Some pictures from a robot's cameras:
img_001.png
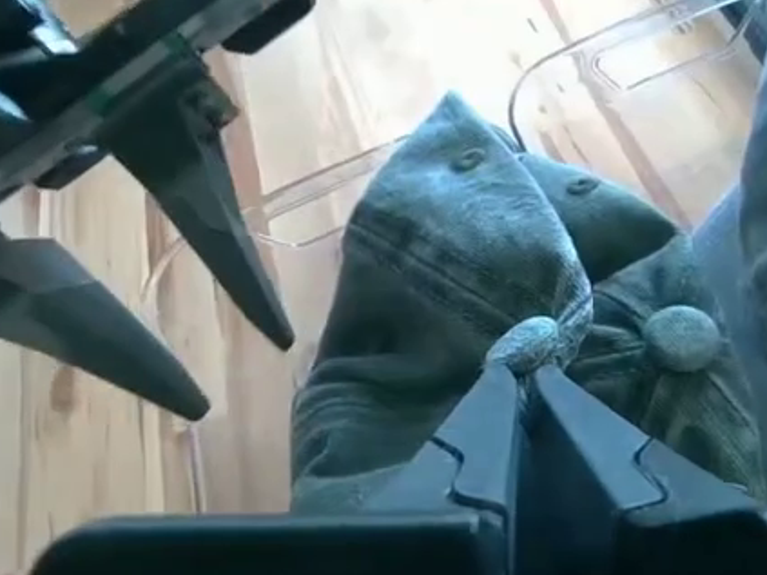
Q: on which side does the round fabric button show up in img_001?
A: right
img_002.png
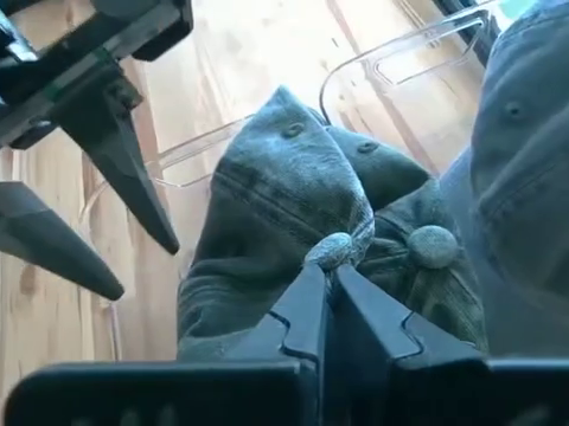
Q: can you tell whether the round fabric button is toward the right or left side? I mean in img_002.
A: right
